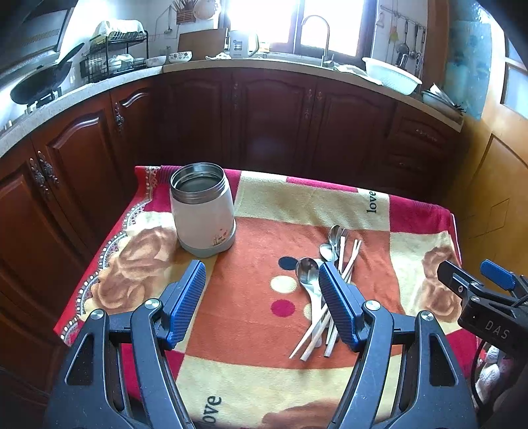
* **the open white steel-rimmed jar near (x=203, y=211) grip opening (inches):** 3.7
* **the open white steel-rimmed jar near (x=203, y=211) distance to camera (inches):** 10.6
